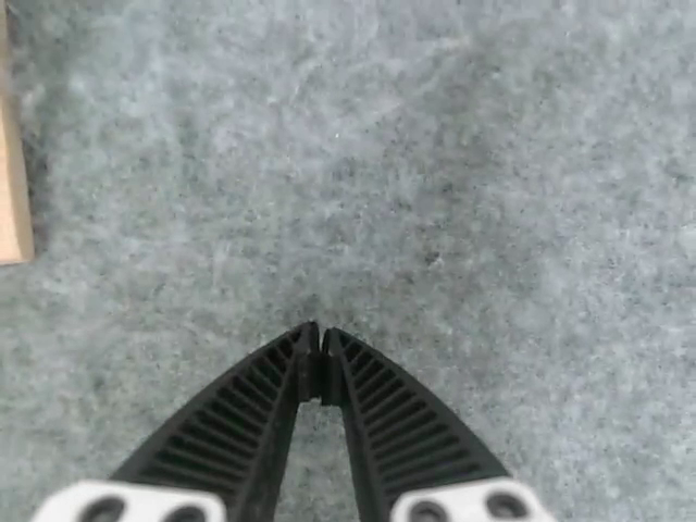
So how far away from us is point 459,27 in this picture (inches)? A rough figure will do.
6 inches
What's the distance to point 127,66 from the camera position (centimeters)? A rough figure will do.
14 centimeters
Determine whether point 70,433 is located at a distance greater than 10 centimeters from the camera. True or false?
true
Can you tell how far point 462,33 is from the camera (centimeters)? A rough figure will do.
15 centimeters
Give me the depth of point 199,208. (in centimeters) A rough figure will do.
14 centimeters
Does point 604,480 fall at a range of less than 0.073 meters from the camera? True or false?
false
